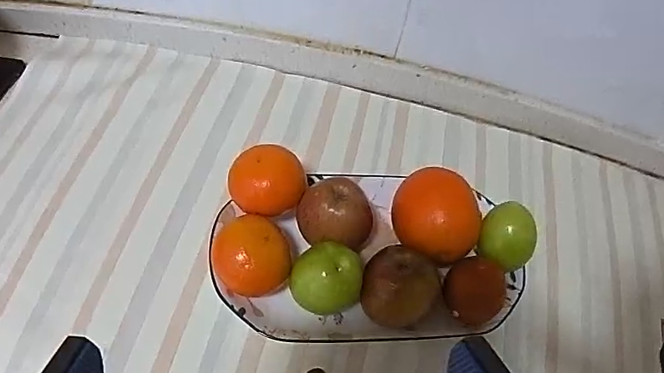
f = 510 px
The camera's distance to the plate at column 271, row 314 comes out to 401 mm.
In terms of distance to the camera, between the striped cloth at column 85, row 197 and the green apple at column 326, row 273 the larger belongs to the striped cloth.
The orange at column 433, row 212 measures 78 mm across.
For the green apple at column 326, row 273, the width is 54 mm.
